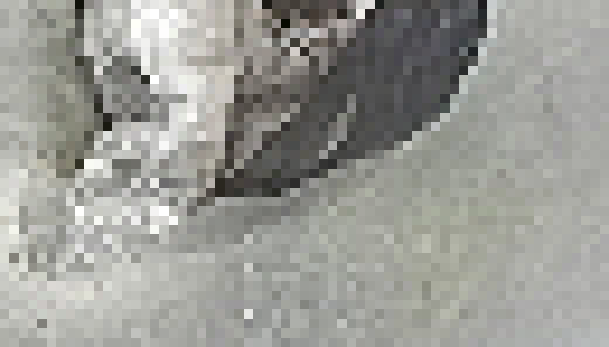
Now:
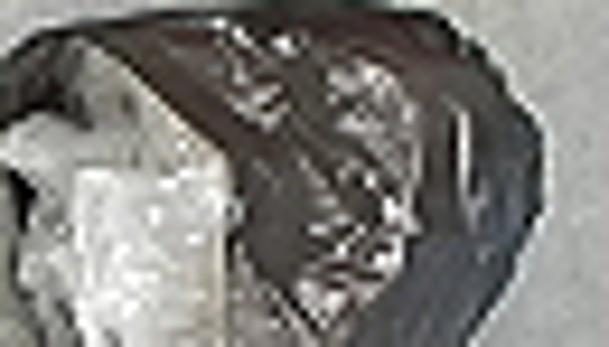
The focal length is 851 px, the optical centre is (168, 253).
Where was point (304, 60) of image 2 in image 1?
out of view
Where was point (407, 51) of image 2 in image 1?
out of view
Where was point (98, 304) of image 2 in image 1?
[145, 27]
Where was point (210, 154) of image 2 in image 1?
out of view
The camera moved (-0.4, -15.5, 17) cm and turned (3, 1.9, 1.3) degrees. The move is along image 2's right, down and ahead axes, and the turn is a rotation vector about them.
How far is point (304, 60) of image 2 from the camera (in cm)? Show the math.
In image 1: out of view, so can't triangulate
Estimated depth ≈ 50.0 cm
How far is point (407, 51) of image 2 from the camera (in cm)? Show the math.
In image 1: out of view, so can't triangulate
Estimated depth ≈ 51.3 cm
